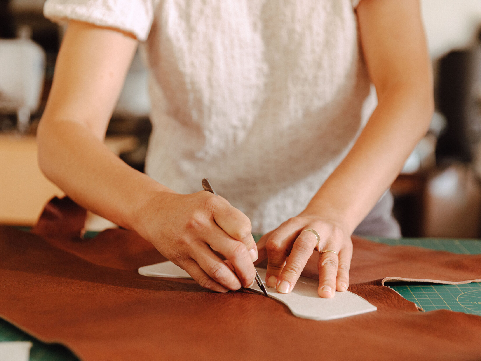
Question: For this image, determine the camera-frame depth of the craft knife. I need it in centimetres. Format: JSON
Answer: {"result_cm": 53.6}

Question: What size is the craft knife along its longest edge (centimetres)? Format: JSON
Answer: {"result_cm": 13.0}

